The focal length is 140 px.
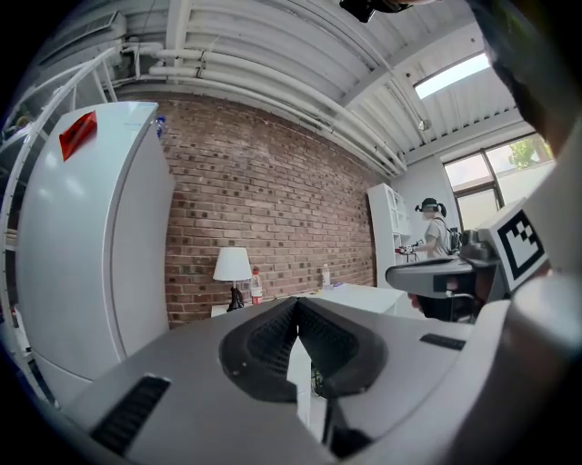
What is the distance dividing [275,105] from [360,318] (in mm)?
1747

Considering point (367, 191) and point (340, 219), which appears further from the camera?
point (367, 191)

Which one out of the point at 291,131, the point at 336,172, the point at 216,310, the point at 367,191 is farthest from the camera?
the point at 367,191

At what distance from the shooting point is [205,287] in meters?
0.723

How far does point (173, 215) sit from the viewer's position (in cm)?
68.6

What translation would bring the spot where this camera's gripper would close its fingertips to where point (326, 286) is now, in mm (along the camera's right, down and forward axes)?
(273, 424, 1003)

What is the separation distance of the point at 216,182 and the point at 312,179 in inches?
34.42

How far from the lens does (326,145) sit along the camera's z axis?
156.4 centimetres

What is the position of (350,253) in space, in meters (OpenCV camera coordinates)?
(0.631, 0.251, 1.437)

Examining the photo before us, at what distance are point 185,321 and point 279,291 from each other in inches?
25.97

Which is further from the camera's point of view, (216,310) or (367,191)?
(367,191)

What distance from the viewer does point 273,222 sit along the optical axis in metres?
1.030

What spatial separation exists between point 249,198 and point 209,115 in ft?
2.842

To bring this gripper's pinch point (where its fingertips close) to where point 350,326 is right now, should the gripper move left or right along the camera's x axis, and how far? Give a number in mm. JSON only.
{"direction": "right", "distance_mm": 21}

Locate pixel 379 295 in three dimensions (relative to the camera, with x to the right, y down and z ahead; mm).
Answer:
(613, 460, 829)

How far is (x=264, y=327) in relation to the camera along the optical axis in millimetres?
66

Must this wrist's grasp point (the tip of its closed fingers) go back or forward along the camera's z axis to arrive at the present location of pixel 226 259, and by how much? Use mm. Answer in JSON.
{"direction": "forward", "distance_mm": 541}

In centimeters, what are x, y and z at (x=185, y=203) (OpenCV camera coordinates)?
(-68.9, -17.5, 73.2)

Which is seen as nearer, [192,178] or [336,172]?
[192,178]

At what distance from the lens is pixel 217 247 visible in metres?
0.804

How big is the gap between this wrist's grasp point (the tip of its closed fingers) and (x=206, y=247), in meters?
0.859

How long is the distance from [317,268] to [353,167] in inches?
60.52

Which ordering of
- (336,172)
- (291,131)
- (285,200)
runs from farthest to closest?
1. (336,172)
2. (291,131)
3. (285,200)

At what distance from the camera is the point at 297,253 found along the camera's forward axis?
109.5 cm

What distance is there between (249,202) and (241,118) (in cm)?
86.1

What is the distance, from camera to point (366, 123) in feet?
5.319

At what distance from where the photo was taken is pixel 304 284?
1079 mm
